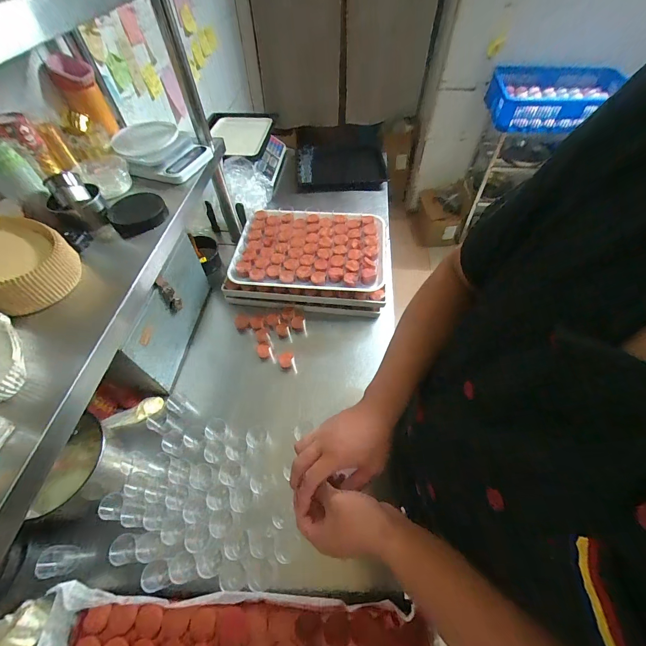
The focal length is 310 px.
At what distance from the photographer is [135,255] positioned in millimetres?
634

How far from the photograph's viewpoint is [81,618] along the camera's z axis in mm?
493

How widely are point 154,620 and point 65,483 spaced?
0.299 m

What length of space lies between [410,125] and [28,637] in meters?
2.426

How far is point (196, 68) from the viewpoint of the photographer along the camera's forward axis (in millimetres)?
1195

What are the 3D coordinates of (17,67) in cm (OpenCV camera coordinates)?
(-57.8, -48.4, 57.9)

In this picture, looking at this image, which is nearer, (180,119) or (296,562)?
(296,562)

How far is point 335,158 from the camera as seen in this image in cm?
132.8

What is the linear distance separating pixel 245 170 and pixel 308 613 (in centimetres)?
120.3

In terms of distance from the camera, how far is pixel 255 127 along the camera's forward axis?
4.525 ft

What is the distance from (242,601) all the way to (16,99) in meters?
0.989

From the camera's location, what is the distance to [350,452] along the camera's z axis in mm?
381

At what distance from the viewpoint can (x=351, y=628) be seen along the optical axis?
1.632 feet

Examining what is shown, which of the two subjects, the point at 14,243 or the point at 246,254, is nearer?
the point at 14,243

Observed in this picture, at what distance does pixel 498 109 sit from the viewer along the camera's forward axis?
1.480m

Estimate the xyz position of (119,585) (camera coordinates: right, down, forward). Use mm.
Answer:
(-380, 490, 570)

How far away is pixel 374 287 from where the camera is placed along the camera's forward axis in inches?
30.43

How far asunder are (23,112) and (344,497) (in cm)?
89.2

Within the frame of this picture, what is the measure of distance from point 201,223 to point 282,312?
0.431m

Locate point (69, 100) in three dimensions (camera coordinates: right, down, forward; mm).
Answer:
(-552, -486, 666)

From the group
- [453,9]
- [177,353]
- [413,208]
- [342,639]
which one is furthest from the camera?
[413,208]

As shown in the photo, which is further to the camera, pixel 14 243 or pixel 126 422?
pixel 126 422

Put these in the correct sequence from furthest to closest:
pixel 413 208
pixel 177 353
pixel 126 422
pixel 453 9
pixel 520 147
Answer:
pixel 413 208, pixel 520 147, pixel 453 9, pixel 177 353, pixel 126 422
